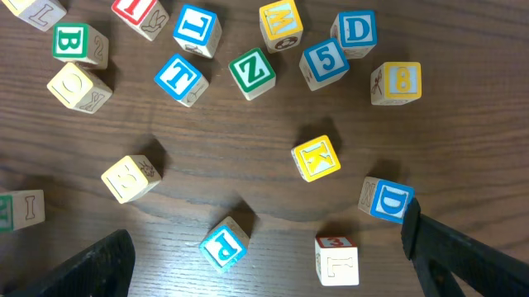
Please tell me the depth of the yellow block at (312, 153) as seen from the camera. Use inches. Answer in JSON. -> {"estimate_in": 8.6}
What's the grasp width for the yellow block at (312, 153) (inches)? Answer in JSON. -> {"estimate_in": 1.3}
